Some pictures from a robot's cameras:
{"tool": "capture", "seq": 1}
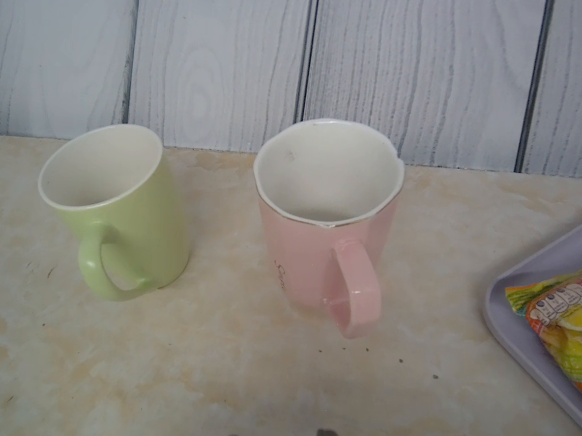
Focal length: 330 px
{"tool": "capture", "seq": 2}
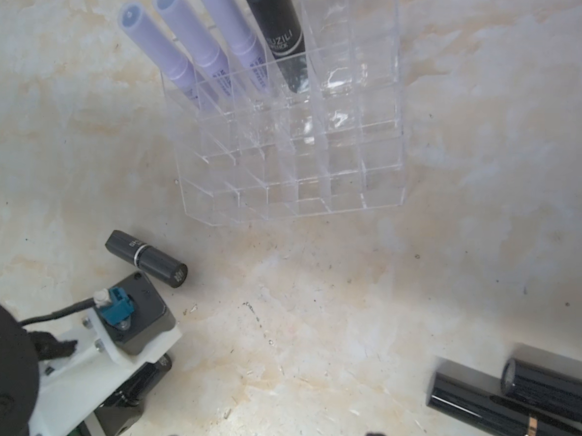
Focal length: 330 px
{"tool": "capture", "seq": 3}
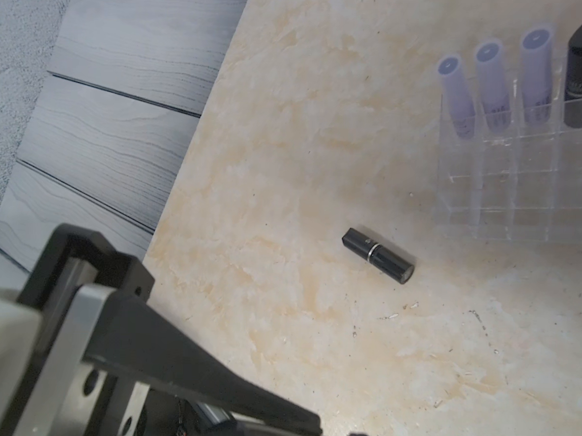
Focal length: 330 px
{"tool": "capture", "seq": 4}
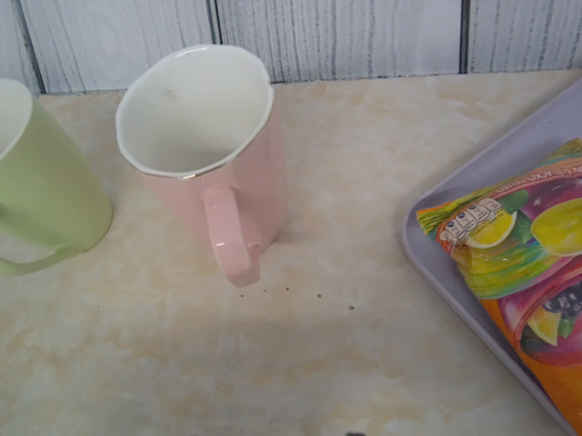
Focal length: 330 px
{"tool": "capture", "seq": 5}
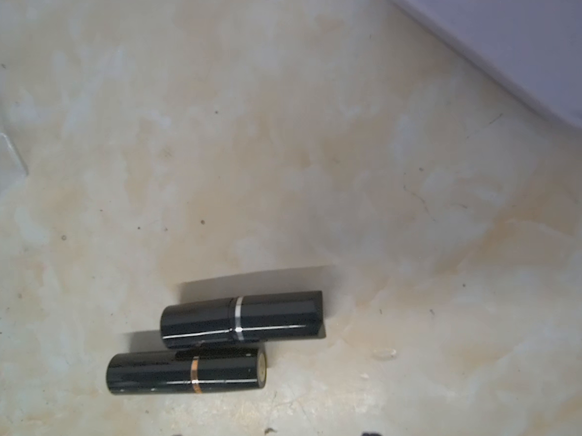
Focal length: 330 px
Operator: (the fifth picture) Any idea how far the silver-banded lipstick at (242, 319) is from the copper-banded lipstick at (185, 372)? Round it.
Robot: 0.04 m.
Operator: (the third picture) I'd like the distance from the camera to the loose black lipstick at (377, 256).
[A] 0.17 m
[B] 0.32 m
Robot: [B] 0.32 m
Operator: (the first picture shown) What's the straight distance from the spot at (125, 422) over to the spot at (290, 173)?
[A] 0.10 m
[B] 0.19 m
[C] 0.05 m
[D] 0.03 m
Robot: [B] 0.19 m
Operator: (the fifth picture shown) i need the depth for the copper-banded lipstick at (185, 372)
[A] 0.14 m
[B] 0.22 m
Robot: [A] 0.14 m
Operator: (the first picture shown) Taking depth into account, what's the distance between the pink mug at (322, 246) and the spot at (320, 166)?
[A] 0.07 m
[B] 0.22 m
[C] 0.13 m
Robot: [A] 0.07 m
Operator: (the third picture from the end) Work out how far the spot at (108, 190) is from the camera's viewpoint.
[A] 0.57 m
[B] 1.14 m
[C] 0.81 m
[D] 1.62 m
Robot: [A] 0.57 m
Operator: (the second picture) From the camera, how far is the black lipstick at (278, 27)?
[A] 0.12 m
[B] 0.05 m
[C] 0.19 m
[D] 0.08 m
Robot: [C] 0.19 m
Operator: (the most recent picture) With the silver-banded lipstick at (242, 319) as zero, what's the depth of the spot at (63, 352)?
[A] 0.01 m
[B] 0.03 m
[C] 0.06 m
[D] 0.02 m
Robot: [B] 0.03 m
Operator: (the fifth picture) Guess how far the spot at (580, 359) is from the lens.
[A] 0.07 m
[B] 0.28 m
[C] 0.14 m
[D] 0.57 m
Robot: [C] 0.14 m
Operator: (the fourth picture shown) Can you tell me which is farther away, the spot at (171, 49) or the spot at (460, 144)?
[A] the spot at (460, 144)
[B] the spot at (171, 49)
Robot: [B] the spot at (171, 49)
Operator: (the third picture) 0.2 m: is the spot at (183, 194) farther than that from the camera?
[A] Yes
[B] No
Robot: [A] Yes
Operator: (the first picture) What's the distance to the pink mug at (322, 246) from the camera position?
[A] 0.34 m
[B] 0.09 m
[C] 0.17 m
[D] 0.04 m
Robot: [C] 0.17 m
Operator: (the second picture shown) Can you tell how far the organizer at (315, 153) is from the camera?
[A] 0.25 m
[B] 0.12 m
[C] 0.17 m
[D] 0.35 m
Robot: [A] 0.25 m
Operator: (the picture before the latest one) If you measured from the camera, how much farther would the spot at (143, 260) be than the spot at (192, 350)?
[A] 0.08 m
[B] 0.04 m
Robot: [B] 0.04 m
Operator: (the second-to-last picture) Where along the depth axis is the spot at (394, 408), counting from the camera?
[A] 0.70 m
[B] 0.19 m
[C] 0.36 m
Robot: [B] 0.19 m
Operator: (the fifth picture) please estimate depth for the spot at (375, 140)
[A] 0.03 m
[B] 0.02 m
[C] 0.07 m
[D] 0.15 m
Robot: [D] 0.15 m
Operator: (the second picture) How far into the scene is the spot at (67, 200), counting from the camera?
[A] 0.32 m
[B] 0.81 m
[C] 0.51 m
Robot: [A] 0.32 m
